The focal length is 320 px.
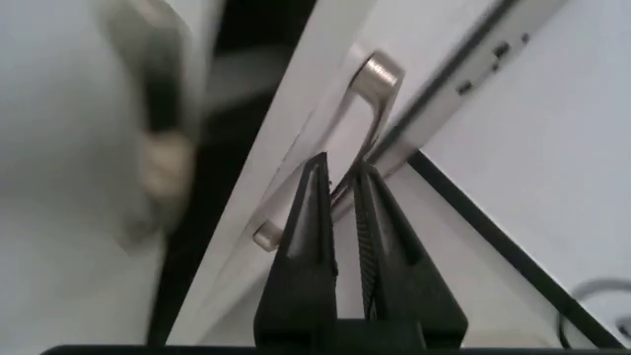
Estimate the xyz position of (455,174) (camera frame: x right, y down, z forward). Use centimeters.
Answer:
(10.0, -0.5, 22.5)

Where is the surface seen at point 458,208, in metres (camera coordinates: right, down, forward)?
(0.110, 0.021, 0.241)

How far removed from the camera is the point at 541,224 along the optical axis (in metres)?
0.23

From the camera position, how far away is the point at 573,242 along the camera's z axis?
0.23m

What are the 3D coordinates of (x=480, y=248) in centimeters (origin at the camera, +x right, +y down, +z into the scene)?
(13.5, 5.5, 25.8)

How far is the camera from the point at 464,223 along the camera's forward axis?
0.810ft

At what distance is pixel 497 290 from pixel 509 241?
72 mm

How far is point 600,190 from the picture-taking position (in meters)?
0.20

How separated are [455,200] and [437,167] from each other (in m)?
0.03

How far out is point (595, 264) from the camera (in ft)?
0.78

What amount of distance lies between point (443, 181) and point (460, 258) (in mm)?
82

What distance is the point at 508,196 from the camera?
222 mm

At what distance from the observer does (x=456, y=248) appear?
0.867 feet

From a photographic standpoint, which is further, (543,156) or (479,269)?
(479,269)

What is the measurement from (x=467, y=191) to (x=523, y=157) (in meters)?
0.04

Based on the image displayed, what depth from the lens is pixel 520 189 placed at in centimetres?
21.6

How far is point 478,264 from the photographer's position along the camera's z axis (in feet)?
0.88

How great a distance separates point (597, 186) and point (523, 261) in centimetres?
8.1

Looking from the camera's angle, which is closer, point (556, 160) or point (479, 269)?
point (556, 160)

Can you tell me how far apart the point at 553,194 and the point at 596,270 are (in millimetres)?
88

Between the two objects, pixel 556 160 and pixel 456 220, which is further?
pixel 456 220
